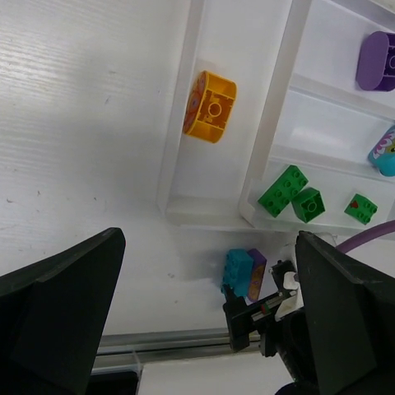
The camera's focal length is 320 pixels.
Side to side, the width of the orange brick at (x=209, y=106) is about 4.2 cm.
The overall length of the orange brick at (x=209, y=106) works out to 6.1 cm.
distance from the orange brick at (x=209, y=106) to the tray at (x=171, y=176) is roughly 7.8 cm
